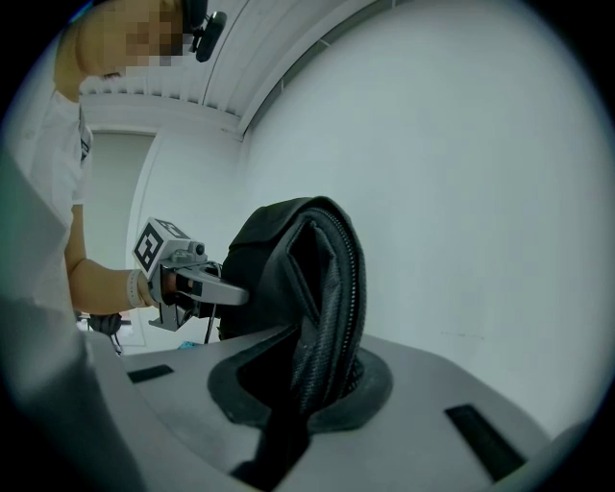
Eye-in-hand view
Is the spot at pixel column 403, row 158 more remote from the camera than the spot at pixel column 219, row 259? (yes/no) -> No.
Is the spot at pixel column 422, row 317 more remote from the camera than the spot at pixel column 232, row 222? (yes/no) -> No.
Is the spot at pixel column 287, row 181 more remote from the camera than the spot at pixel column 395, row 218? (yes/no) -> Yes.
